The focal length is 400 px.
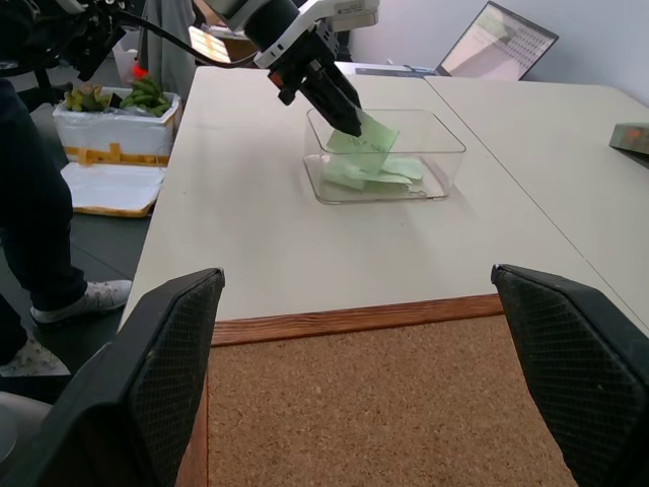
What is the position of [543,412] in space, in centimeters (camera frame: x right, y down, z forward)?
(4.6, 3.4, 8.0)

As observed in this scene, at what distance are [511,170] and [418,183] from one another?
0.151 meters

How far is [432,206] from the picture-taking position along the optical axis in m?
0.398

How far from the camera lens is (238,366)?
0.231 m

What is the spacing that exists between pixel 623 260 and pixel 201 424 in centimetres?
39.0

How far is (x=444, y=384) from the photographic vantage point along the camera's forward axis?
0.776 feet

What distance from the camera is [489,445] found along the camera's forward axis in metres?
0.211

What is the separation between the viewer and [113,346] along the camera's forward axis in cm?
6.4

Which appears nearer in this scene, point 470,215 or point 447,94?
point 470,215

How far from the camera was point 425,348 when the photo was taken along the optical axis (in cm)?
25.4

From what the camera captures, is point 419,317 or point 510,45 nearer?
point 419,317

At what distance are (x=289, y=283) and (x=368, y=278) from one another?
0.202 feet

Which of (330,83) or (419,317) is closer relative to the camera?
(419,317)

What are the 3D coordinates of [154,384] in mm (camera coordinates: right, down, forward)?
(-26, 22, 62)

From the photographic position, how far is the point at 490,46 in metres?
1.255

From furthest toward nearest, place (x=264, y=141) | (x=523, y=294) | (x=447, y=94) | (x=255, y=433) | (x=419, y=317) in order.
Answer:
(x=447, y=94), (x=264, y=141), (x=419, y=317), (x=255, y=433), (x=523, y=294)

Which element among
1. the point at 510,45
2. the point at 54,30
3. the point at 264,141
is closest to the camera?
the point at 54,30

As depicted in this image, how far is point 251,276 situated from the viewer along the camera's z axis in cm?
29.2

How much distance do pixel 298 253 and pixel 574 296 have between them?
0.838 feet

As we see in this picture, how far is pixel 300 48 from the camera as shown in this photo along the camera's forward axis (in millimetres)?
326

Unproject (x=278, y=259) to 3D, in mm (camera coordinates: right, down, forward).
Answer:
(-32, 12, 312)

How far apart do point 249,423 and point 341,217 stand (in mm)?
204

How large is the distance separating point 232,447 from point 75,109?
1653 millimetres
